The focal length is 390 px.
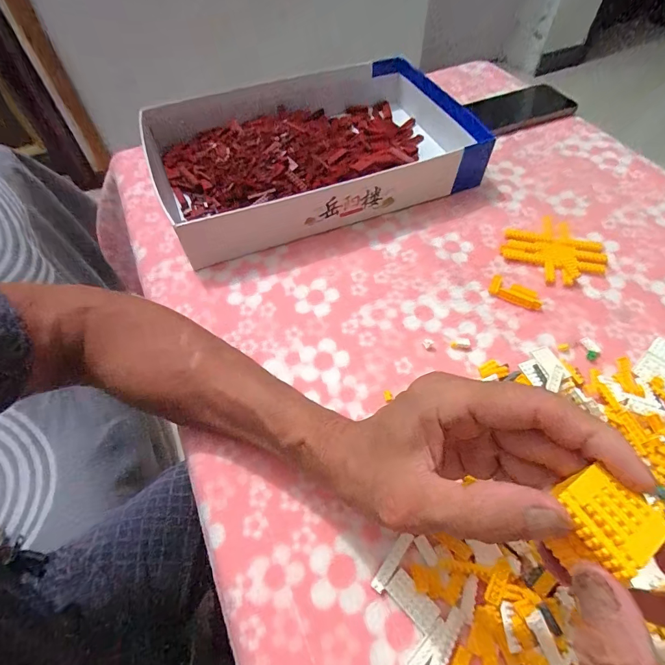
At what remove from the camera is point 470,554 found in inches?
9.64

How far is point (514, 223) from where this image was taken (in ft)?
1.428

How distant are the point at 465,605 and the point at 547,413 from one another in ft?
0.481

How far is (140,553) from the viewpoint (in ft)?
1.498

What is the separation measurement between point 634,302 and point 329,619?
38.0 cm

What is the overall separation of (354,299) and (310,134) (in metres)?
0.242

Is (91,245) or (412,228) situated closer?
(412,228)

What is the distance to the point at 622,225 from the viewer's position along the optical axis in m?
0.430

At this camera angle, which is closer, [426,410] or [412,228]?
[426,410]

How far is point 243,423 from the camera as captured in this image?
0.822ft

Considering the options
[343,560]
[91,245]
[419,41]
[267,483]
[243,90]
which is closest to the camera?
[343,560]

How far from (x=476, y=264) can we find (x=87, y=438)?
2.082ft

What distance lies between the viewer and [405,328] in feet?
1.172

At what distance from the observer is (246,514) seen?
0.871 ft

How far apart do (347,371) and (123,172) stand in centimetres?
39.5

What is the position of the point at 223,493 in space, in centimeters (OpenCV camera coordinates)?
(-7.6, 11.3, 27.4)

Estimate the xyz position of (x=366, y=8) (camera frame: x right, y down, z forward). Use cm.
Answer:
(3.9, -36.7, 44.2)

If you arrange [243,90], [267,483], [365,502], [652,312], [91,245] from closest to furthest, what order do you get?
[365,502] < [267,483] < [652,312] < [243,90] < [91,245]

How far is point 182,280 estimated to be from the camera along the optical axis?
15.15 inches

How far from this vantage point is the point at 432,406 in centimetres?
18.4

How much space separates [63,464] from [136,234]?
1.331ft

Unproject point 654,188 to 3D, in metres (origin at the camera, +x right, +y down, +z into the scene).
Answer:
(0.386, -0.172, 0.467)

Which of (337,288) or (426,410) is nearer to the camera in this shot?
(426,410)
